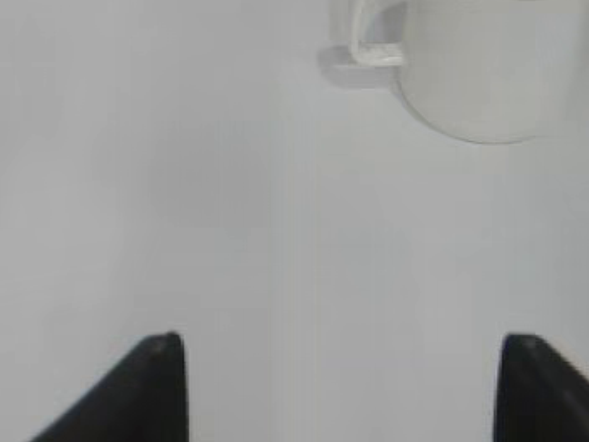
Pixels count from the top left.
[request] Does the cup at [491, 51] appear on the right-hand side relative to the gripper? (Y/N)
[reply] Y.
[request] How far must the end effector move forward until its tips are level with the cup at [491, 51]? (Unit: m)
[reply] Approximately 0.27 metres.
